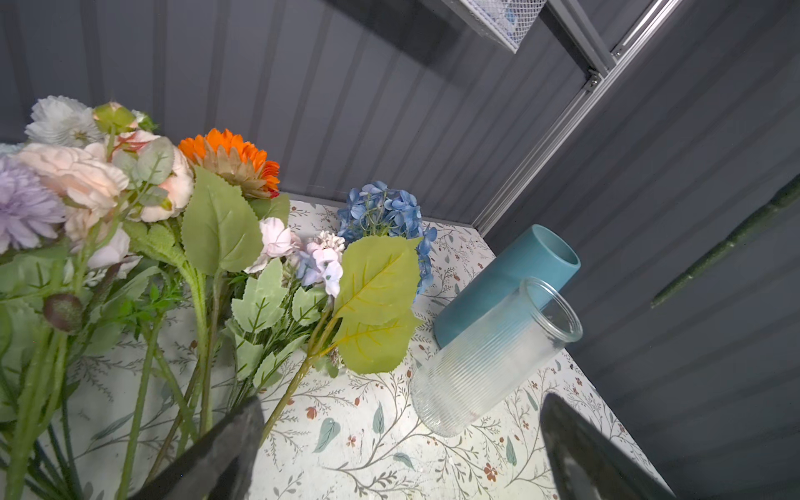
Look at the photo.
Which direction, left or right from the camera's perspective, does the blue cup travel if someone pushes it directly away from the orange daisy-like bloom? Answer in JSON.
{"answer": "right"}
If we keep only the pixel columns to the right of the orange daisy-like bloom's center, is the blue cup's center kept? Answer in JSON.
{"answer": "yes"}
